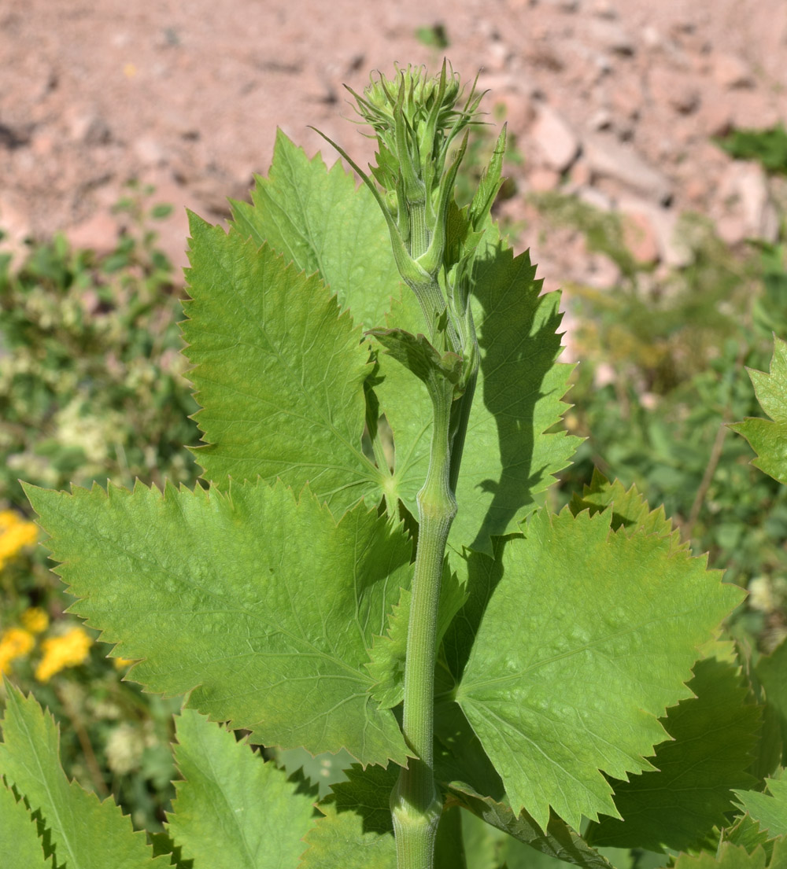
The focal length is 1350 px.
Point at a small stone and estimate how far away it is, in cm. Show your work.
Position in the image: (626, 167)
Endpoints: (583, 141), (670, 195)
Apparent span = √((670 - 583)² + (195 - 141)²) = 102 px
Real span ≈ 10.8 cm
Distance from the camera = focal length · real span / apparent span = 1350 · 10.8 / 102 = 142.9 cm
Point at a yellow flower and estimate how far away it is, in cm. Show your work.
Position in the image: (63, 653)
Endpoints: (35, 675), (86, 635)
Apparent span = √((86 - 35)² + (675 - 635)²) = 65 px
Real span ≈ 2.9 cm
Distance from the camera = focal length · real span / apparent span = 1350 · 2.9 / 65 = 60.2 cm
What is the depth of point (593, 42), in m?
1.557
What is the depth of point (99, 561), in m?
0.310
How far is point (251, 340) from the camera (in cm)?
32.1
